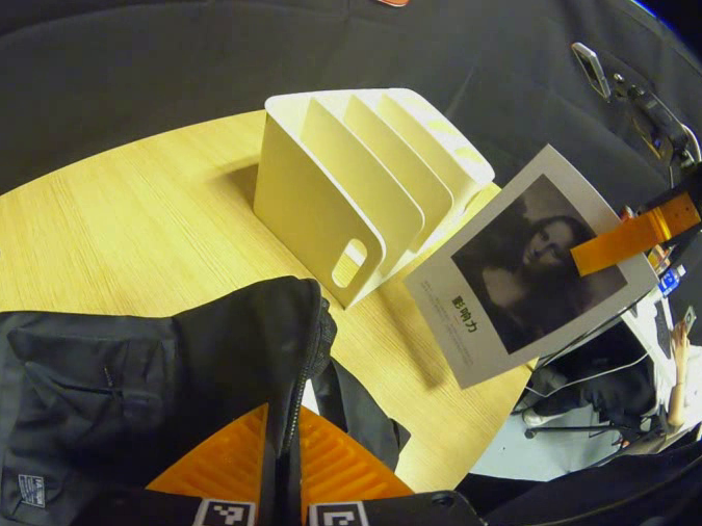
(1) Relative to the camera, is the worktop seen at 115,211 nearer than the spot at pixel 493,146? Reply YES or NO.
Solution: YES
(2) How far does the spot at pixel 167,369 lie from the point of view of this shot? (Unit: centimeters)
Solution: 29.1 cm
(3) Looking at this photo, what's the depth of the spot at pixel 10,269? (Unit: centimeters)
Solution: 27.8 cm
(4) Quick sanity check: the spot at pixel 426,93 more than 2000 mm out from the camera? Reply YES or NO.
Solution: NO
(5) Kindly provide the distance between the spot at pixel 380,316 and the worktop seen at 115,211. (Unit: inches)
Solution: 17.1 in
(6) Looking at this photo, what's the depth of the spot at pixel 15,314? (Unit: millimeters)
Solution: 215 mm
